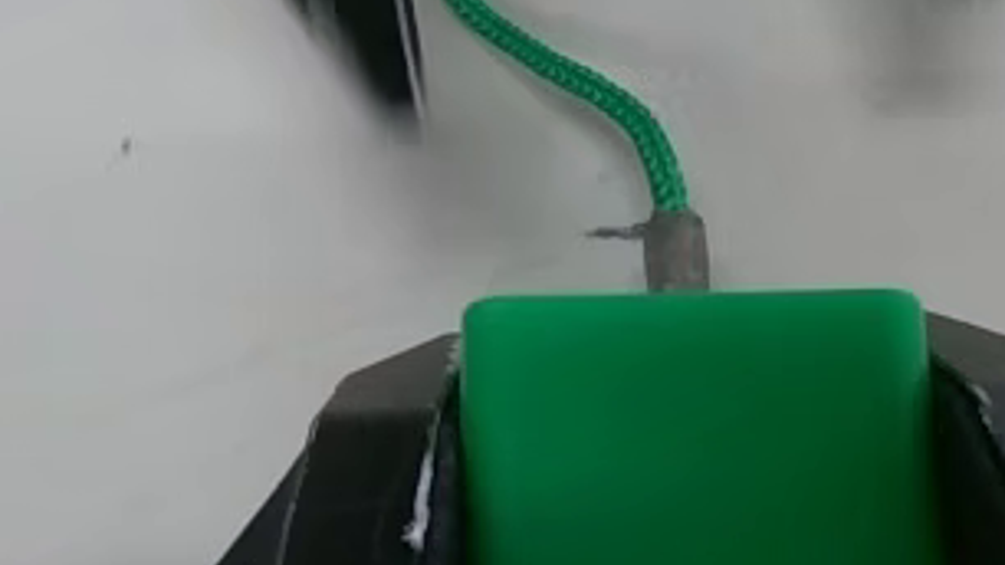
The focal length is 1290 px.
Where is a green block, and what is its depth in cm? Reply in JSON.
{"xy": [704, 540], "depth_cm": 7.6}
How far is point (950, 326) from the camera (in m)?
0.090
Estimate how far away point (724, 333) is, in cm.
7.9
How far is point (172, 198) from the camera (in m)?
0.106
